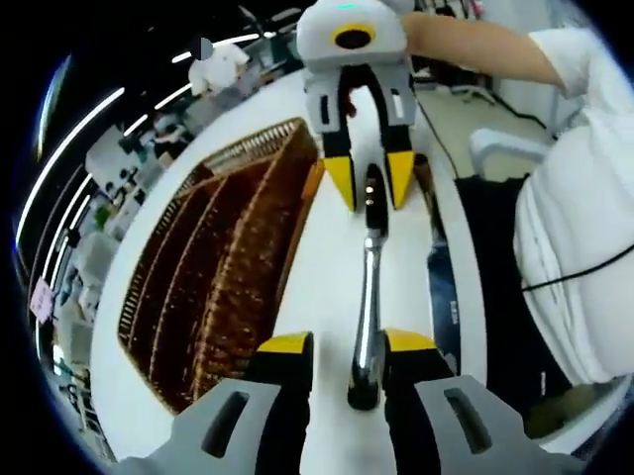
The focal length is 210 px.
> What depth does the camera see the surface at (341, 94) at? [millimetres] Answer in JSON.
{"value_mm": 142}
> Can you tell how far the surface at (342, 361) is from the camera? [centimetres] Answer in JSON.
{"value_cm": 12.0}
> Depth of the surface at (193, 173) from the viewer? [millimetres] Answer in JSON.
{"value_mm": 312}
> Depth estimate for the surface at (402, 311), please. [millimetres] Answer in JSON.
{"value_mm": 126}
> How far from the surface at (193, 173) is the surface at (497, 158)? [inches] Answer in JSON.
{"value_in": 59.9}
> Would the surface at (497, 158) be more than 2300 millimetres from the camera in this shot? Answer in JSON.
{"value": false}
